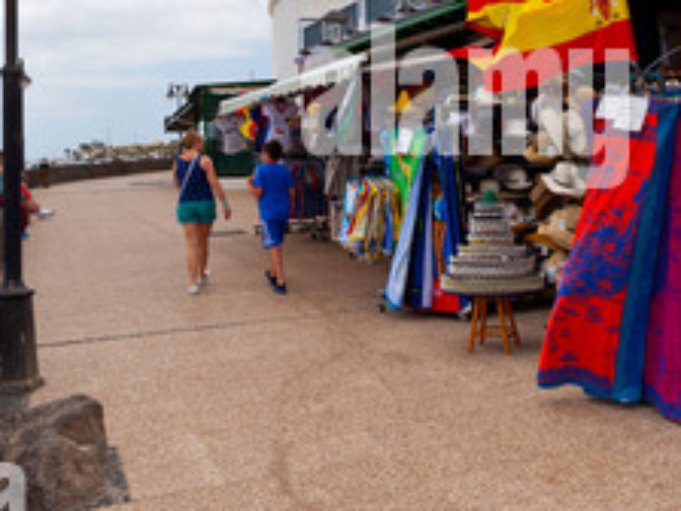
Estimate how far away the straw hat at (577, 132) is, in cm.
723.0
